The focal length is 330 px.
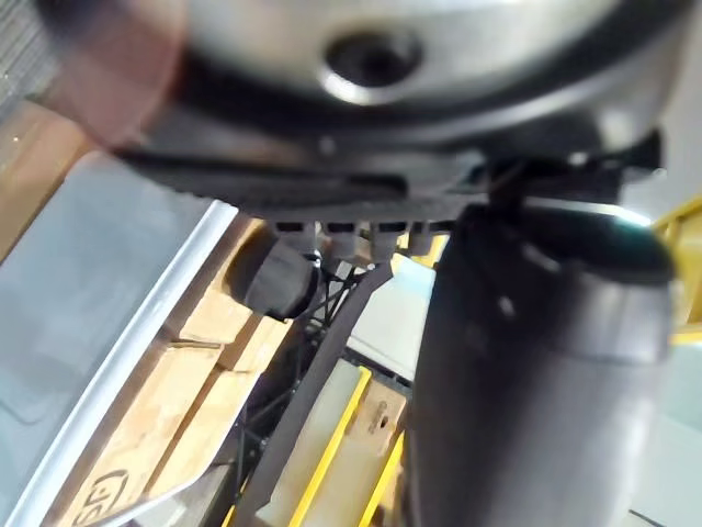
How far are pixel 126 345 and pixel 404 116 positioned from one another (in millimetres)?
466

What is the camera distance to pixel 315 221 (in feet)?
0.267

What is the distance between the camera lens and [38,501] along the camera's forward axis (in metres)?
0.361

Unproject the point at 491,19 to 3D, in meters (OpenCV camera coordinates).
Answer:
(0.014, -0.029, 0.036)

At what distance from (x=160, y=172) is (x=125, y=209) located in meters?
0.502

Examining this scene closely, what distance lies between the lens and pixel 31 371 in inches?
16.55

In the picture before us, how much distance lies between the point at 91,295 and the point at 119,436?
184mm

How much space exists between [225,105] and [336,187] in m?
0.020

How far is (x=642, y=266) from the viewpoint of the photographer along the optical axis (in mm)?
42

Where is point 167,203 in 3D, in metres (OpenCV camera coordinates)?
(-0.264, -0.106, 0.436)

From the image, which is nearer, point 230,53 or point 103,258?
point 230,53

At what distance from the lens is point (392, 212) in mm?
71

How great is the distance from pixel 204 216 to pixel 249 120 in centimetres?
41.6

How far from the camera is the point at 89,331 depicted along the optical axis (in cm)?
41.1

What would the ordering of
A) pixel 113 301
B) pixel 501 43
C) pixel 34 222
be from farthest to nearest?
pixel 34 222
pixel 113 301
pixel 501 43

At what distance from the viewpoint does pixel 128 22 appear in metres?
0.039

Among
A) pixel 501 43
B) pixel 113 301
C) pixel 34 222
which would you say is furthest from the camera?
pixel 34 222

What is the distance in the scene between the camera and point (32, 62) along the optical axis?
56.4 cm

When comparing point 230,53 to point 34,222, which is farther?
point 34,222

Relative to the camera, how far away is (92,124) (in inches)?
1.88

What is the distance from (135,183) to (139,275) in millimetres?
144

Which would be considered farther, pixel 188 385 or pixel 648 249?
pixel 188 385

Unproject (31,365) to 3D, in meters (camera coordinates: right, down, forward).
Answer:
(-0.436, 0.105, 0.423)
